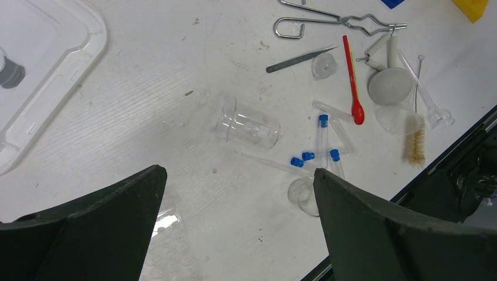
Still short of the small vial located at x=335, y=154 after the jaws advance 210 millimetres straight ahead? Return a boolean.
False
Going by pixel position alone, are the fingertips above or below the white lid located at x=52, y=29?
Below
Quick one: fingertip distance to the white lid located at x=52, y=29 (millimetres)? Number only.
279
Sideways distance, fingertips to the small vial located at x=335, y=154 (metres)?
right 0.14
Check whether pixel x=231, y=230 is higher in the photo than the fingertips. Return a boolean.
False
